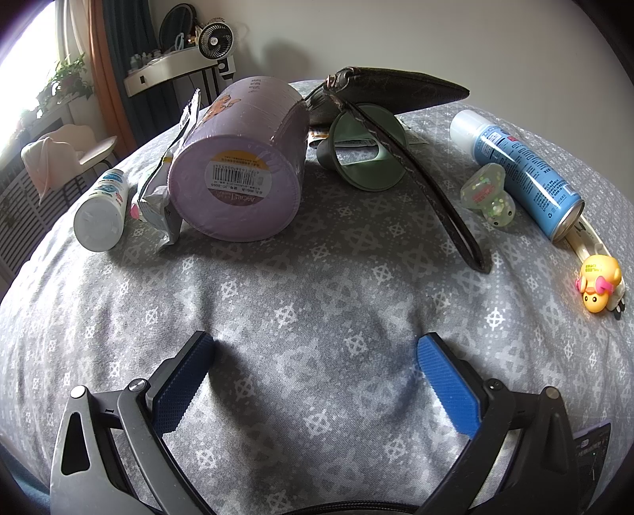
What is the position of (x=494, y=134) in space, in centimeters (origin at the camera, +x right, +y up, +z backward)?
(18.9, 14.5, -18.1)

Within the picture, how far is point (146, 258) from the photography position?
0.17 meters

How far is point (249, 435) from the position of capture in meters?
0.10

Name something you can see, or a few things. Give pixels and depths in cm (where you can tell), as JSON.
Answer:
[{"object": "yellow duck toy", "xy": [598, 287]}, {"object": "dark brown leather pouch", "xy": [396, 93], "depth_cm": 15.2}, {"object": "clear glittery clip", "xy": [487, 194]}, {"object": "small white plastic bottle", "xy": [103, 210]}, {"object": "crumpled silver foil packet", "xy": [159, 198], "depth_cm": 13.2}, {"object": "blue aerosol can", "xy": [523, 170]}]

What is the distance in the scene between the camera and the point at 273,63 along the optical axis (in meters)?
1.05

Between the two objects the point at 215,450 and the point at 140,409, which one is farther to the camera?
the point at 215,450

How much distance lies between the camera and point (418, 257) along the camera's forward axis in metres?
0.15

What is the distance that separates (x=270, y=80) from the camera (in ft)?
0.47

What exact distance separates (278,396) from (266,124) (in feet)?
0.47

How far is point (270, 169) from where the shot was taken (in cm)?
11.7

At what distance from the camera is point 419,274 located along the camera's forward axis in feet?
0.47

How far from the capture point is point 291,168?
0.389 ft

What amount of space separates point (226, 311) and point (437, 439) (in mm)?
137

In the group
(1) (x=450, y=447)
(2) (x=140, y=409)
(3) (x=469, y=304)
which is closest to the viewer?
(2) (x=140, y=409)

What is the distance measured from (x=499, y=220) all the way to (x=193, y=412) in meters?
0.26

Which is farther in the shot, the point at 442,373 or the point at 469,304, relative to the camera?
the point at 469,304

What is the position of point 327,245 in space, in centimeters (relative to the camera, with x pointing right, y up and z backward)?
(0.6, 1.6, -16.3)

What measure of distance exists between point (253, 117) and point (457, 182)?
0.643ft
